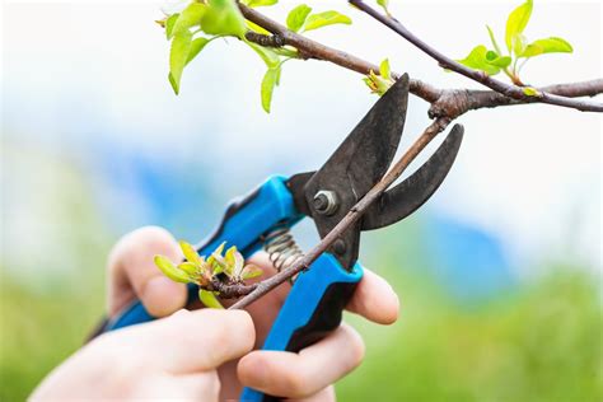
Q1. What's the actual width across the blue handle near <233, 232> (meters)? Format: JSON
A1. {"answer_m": 0.018}

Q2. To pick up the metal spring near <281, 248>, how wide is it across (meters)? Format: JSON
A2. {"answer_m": 0.012}

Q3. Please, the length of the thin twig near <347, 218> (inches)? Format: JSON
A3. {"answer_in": 3.6}

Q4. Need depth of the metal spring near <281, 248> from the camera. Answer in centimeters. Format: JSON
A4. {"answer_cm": 49.3}

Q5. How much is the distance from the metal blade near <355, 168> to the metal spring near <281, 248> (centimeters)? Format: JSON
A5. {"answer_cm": 7.2}

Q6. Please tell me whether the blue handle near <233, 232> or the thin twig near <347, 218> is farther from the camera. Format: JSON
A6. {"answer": "blue handle"}

